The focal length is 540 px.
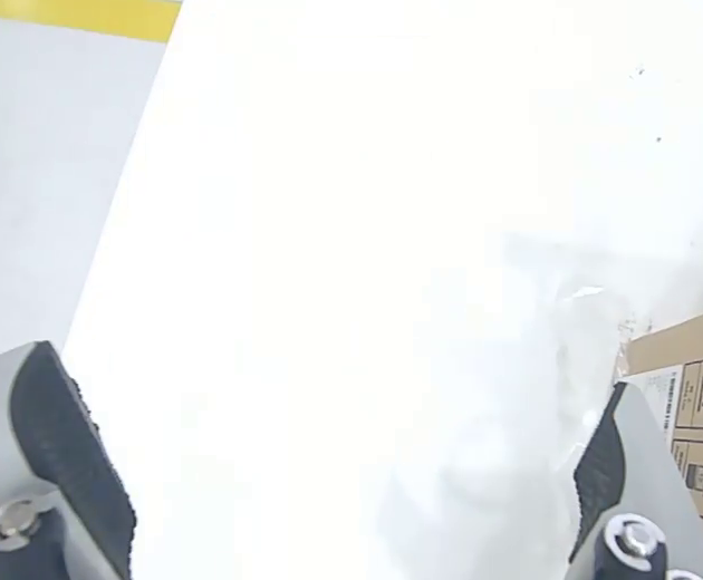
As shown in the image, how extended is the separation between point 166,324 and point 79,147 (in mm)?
930

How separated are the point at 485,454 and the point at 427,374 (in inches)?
2.72

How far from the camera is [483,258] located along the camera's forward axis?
1.303ft

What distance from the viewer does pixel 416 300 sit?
1.296 ft

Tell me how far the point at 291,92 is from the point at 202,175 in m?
0.097

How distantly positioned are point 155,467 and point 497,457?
0.251 meters

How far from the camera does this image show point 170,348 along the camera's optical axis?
1.331 ft

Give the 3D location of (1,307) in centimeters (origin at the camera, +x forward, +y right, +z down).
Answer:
(109.8, -73.9, 3.3)

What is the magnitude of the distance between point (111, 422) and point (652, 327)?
0.404 metres

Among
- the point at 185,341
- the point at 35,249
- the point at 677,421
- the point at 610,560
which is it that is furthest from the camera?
the point at 35,249

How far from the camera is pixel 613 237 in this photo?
391mm

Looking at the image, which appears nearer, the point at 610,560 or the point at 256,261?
the point at 610,560

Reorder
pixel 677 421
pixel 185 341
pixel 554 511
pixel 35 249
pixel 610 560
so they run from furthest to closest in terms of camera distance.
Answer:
pixel 35 249 → pixel 185 341 → pixel 554 511 → pixel 677 421 → pixel 610 560

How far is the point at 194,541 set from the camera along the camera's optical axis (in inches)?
14.49

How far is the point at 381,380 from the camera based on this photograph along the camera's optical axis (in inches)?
15.10

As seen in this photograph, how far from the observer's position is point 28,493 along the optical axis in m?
0.082

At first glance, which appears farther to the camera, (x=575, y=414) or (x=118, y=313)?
(x=118, y=313)

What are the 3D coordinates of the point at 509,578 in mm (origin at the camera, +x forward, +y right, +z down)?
(342, 109, 196)

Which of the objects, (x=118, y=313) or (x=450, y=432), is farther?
(x=118, y=313)

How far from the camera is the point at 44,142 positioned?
117.4 cm

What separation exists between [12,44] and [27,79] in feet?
0.347

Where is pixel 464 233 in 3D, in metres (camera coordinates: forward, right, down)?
(0.403, 0.083, -0.041)

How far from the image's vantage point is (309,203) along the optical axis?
421 millimetres
